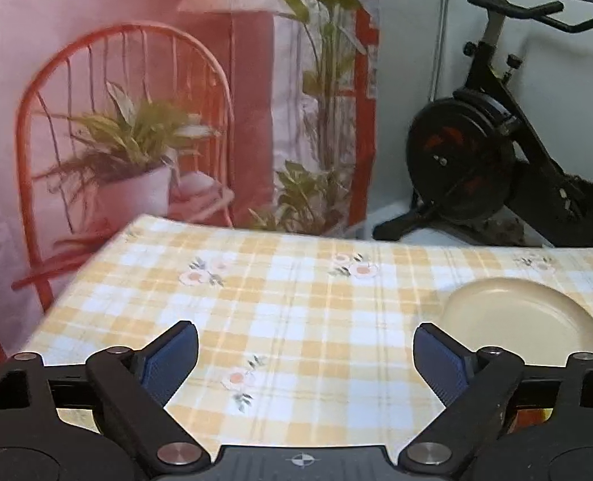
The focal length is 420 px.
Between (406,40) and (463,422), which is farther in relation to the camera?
(406,40)

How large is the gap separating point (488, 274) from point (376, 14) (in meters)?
0.78

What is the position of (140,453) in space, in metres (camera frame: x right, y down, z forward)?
(-0.027, 0.036, 0.062)

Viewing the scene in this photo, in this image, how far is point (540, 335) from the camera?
41.1 cm

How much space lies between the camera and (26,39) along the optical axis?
44.1 cm

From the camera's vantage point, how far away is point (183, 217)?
0.77 m

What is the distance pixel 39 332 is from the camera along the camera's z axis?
0.42m

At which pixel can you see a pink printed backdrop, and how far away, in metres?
(85, 14), 0.490 metres

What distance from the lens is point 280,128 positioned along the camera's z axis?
0.89m

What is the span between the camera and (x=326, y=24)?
0.87 metres

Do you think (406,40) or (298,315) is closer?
(298,315)

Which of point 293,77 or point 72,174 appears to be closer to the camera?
point 72,174

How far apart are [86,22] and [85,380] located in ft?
1.95

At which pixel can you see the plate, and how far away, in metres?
(522, 327), 0.426 metres

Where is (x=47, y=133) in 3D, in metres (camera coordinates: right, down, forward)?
(-0.360, -0.151, 0.523)

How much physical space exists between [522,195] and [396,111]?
0.61 meters

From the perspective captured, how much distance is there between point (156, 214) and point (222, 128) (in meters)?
0.20

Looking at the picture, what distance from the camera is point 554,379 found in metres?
0.08

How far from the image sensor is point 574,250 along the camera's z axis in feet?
1.91
